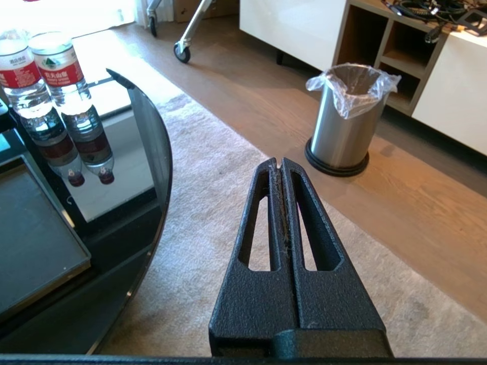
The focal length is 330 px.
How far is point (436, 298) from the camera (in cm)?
84.9
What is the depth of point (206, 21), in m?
2.046
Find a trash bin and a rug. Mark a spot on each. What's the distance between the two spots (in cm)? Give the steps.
Trash bin: at (357, 85), depth: about 107.7 cm
Rug: at (433, 327), depth: about 80.1 cm
Gap across the image: about 68.4 cm
Depth gap = 107.7 - 80.1 = 27.6 cm
Distance = sqrt(gap across the image^2 + depth gap^2) = sqrt(68.4^2 + 27.6^2) = 73.8 cm
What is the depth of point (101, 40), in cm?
183.7
